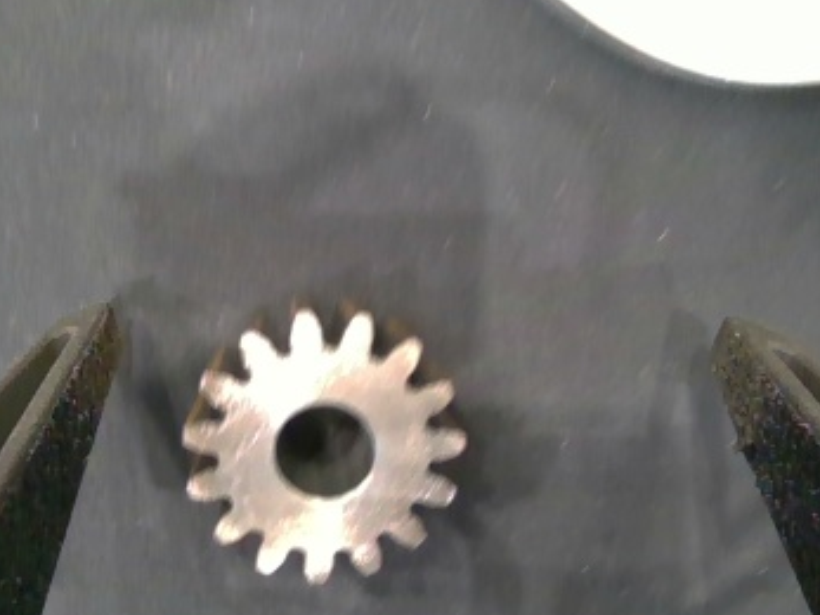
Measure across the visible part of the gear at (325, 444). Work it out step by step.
Real span ≈ 4.2 cm
Edge pixels: (227, 543), (419, 350)
Apparent span = √((419 - 227)² + (543 - 350)²) = 272 px
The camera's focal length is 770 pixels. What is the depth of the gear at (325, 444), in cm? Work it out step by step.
Depth = focal length × real span / apparent span = 770 × 4.2 / 272 = 11.9 cm
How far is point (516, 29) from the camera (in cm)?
13.1
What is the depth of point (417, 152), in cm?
13.4
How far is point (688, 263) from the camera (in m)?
0.143
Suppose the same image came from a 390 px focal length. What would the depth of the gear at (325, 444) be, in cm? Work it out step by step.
Depth = focal length × real span / apparent span = 390 × 4.2 / 272 = 6.0 cm
